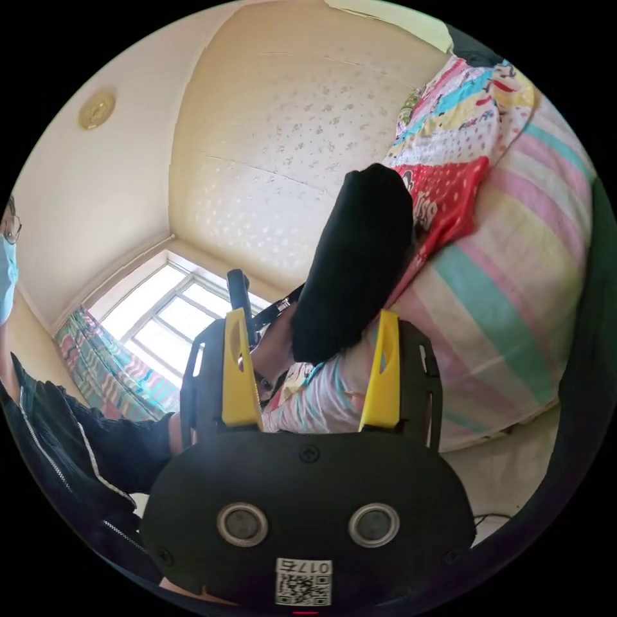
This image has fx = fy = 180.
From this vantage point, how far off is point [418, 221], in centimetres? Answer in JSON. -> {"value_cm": 18.2}
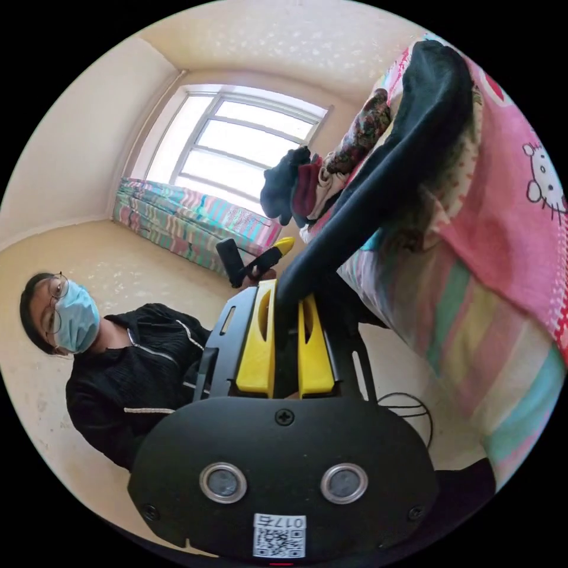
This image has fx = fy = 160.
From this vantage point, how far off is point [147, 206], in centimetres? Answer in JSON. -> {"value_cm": 125.4}
